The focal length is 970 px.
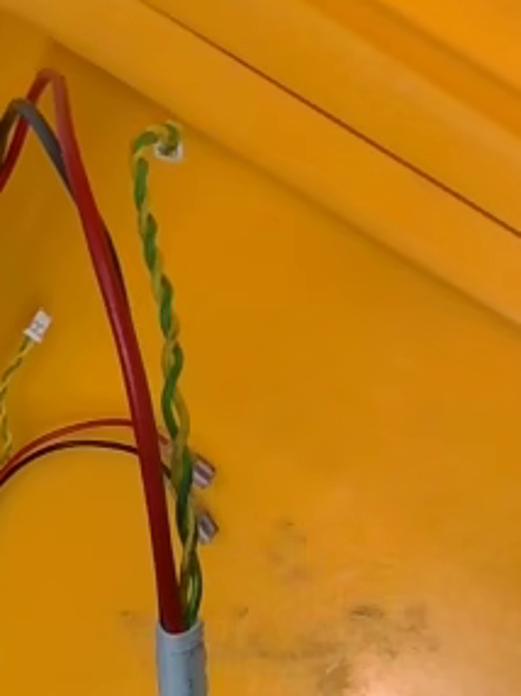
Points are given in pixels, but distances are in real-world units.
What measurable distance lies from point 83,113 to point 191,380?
0.263 ft

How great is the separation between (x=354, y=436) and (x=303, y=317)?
1.51 inches

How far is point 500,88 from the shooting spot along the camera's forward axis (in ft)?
0.762

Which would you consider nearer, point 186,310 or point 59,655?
point 186,310

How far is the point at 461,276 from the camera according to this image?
191mm

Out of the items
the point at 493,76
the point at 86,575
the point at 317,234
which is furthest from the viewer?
the point at 86,575

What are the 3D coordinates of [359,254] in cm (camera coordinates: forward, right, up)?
(25.7, 2.6, 2.5)

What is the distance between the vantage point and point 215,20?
0.577ft

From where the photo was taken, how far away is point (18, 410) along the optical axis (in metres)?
0.284

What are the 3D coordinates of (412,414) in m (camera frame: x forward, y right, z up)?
(0.272, 0.042, -0.018)

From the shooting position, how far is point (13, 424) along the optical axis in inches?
11.26

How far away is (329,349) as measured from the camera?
0.877 ft

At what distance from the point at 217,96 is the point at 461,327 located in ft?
0.360

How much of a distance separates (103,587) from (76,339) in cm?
8.4

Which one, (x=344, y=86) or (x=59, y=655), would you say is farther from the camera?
(x=59, y=655)

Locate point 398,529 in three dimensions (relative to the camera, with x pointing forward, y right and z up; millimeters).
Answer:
(287, 40, -53)

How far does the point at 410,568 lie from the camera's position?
0.291m

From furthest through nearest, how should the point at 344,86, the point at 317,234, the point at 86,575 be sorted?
the point at 86,575 → the point at 317,234 → the point at 344,86

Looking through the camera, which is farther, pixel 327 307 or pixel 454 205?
pixel 327 307

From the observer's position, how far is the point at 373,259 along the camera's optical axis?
10.12 inches

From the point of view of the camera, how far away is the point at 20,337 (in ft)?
0.902

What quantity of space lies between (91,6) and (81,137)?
3.05 inches

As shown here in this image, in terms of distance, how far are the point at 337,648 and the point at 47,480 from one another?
4.10 inches
